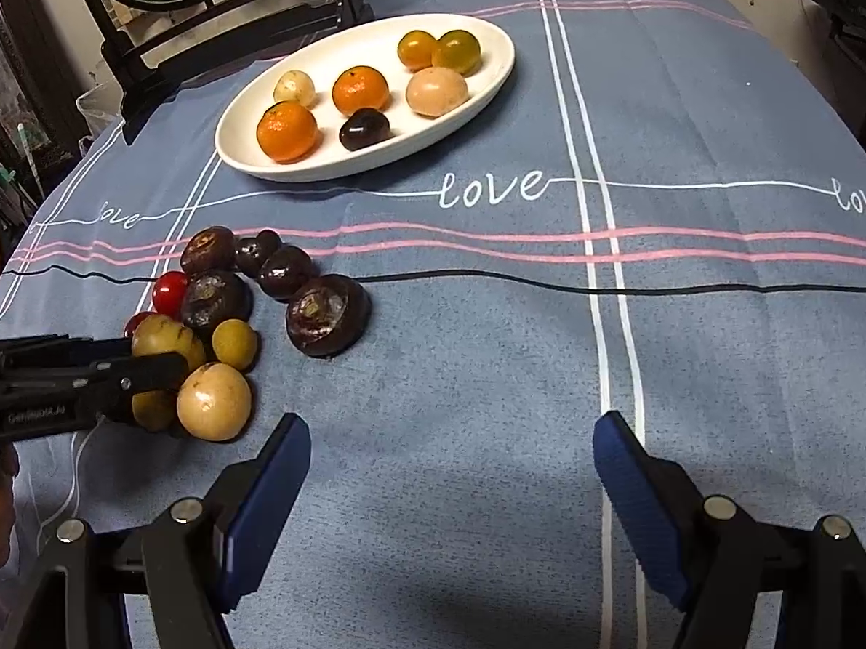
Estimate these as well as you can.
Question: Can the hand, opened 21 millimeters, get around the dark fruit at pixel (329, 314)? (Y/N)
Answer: N.

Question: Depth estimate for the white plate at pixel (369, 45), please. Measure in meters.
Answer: 0.393 meters.

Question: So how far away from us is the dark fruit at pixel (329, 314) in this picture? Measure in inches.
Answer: 8.2 inches.

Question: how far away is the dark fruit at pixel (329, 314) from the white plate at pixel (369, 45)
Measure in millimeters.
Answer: 324 millimeters.

